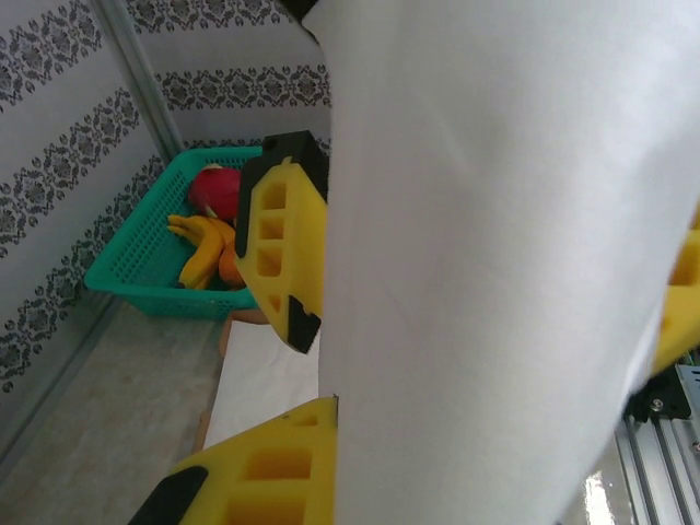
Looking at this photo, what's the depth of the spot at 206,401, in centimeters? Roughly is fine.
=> 56 cm
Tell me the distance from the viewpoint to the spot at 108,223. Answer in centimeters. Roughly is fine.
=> 72 cm
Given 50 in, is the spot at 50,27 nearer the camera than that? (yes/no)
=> Yes
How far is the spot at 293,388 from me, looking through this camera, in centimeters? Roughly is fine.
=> 55 cm
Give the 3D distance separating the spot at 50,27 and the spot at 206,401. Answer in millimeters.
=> 559 mm
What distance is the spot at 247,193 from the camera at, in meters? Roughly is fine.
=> 0.16 m
